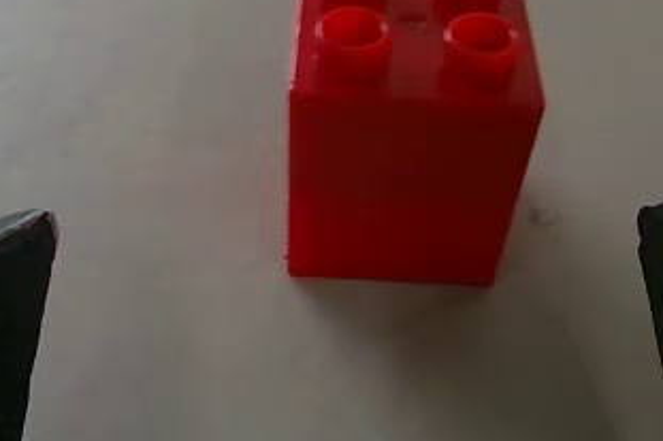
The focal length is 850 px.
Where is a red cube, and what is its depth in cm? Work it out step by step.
Location: (414, 88)
Edges: (290, 107), (539, 116)
Span in the image = √((539 − 290)² + (116 − 107)²) = 249 px
Physical span ≈ 3.0 cm
Depth = focal length × physical span ÷ span in the image = 850 × 3.0 ÷ 249 = 10.2 cm
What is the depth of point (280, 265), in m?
0.124
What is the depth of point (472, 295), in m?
0.120
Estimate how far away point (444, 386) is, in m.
0.110
